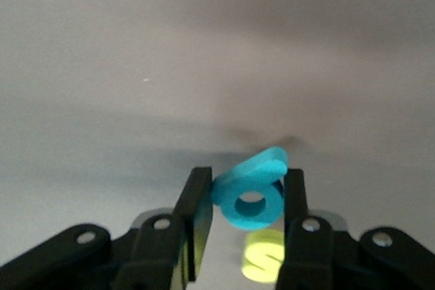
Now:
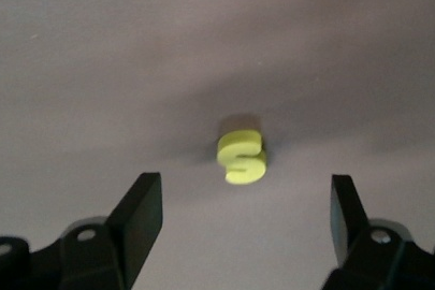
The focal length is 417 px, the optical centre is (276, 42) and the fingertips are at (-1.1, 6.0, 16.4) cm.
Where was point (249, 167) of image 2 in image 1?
[269, 268]
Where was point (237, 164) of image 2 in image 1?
[260, 262]
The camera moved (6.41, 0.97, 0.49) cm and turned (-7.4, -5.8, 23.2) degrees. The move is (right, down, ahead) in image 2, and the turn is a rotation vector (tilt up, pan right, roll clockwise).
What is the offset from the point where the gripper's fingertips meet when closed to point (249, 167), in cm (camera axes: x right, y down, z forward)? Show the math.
Match in image 1: (269, 268)
Lens distortion: small
With the camera's turn undone = (269, 268) rotated by (7.4, 5.8, -23.2) degrees = (385, 184)
Disparity in x = 385 - 249 = 136 px
Pixels from centre = 385 - 276 = 109 px
Depth = (focal length * move right - pixels from centre * move ahead) / disparity = (417 * 6.41 - 109 * 0.49) / 136 = (2672.97 - 53.41) / 136 = 2619.56 / 136 = 19.3 cm
Right of the camera = (x - centre x) * depth / focal length = (249 - 276) * 19.3 / 417 = -1.2 cm
Down from the camera = (y - centre y) * depth / focal length = (167 - 42) * 19.3 / 417 = 5.8 cm
Offset = (right, down, depth) - fingertips = (-1.2, 5.8, 19.3) - (-1.1, 6.0, 16.4) = (-0.1, -0.2, 2.9) cm
Between the fingers? no
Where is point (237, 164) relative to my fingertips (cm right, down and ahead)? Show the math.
Match in image 1: (260, 262)
Lens distortion: small
With the camera's turn undone = (260, 262) rotated by (7.4, 5.8, -23.2) degrees = (375, 182)
Disparity in x = 375 - 237 = 138 px
Pixels from centre = 375 - 276 = 99 px
Depth = (focal length * move right - pixels from centre * move ahead) / disparity = (417 * 6.41 - 99 * 0.49) / 138 = (2672.97 - 48.51) / 138 = 2624.46 / 138 = 19.0 cm
Right of the camera = (x - centre x) * depth / focal length = (237 - 276) * 19.0 / 417 = -1.8 cm
Down from the camera = (y - centre y) * depth / focal length = (164 - 42) * 19.0 / 417 = 5.6 cm
Offset = (right, down, depth) - fingertips = (-1.8, 5.6, 19.0) - (-1.1, 6.0, 16.4) = (-0.7, -0.4, 2.6) cm
Between the fingers? no
